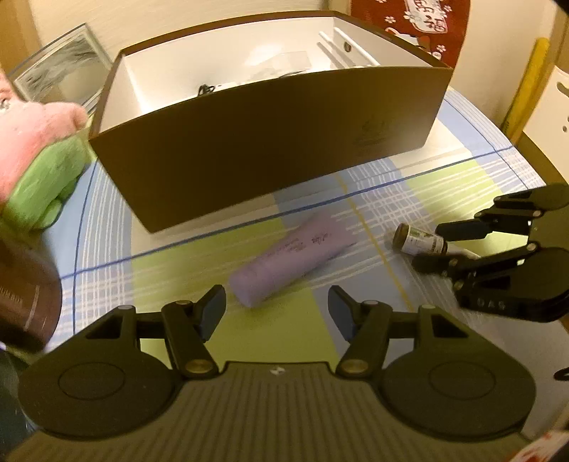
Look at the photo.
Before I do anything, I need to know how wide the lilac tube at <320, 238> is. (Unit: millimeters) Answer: 31
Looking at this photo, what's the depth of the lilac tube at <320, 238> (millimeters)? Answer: 212
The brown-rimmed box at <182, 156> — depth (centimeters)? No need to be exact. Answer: 18
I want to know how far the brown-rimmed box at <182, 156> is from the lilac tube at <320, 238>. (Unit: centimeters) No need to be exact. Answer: 12
